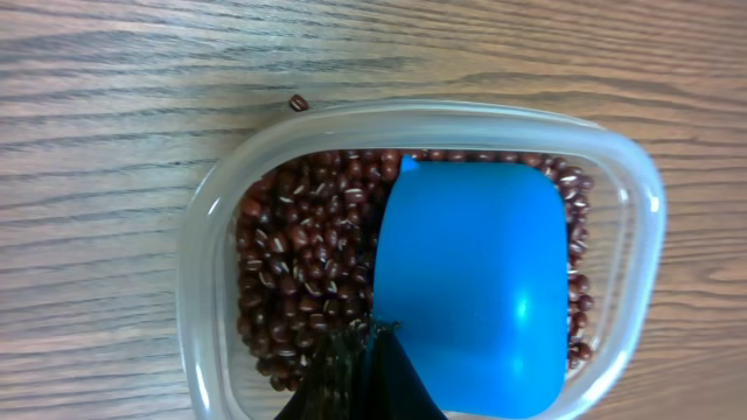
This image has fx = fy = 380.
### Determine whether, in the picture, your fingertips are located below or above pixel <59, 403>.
Above

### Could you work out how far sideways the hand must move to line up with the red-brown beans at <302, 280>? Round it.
Left by 2 cm

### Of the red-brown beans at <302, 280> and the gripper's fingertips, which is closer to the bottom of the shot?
The gripper's fingertips

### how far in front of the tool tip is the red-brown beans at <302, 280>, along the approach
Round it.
~3 cm

